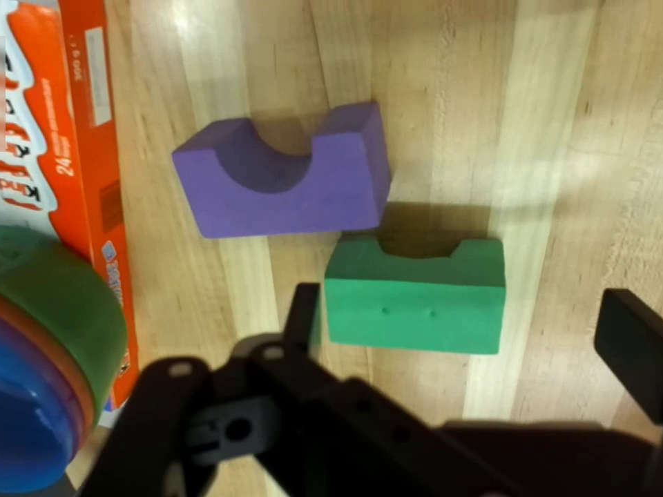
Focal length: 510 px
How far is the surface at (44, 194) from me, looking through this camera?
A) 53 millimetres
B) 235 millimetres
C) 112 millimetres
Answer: B) 235 millimetres
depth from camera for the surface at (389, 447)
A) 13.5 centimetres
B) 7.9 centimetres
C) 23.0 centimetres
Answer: B) 7.9 centimetres
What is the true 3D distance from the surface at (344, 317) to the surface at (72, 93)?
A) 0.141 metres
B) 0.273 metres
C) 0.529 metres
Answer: A) 0.141 metres
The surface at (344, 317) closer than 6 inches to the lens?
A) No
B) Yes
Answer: A) No
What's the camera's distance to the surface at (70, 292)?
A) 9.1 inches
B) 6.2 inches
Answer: A) 9.1 inches
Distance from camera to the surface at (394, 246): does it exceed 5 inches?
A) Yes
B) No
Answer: A) Yes
